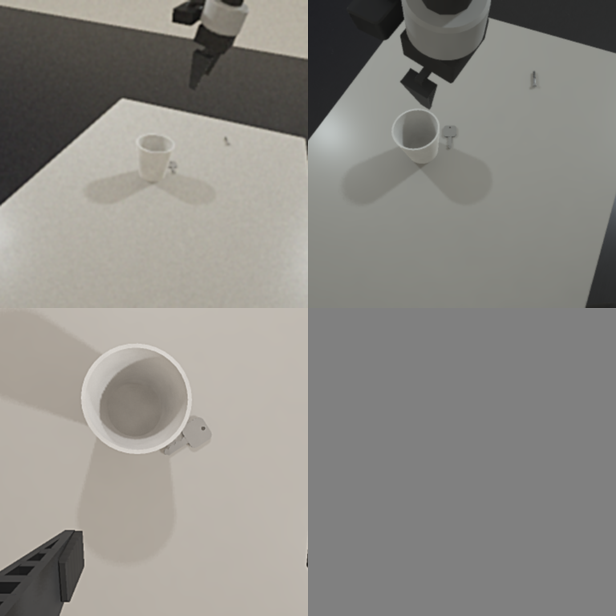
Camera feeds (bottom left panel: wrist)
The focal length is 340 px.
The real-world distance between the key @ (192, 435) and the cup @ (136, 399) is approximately 6.5 cm.
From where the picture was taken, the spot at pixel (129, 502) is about 33.6 cm away.
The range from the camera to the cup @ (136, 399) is 32.8 cm.
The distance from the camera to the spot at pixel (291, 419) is 34.5 cm.
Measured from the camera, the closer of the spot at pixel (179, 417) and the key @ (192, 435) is the spot at pixel (179, 417).
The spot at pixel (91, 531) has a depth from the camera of 33.4 cm.
